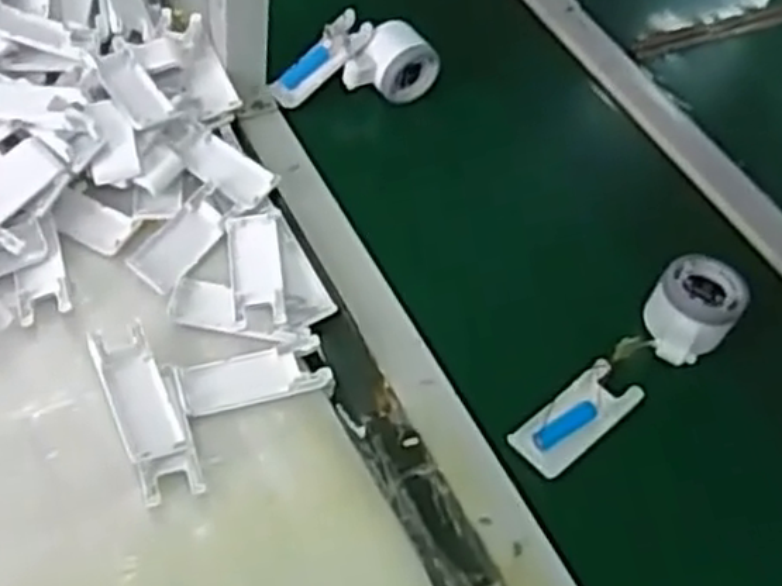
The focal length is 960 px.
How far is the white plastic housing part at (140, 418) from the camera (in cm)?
63.9
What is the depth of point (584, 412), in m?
0.663
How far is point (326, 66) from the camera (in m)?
0.855
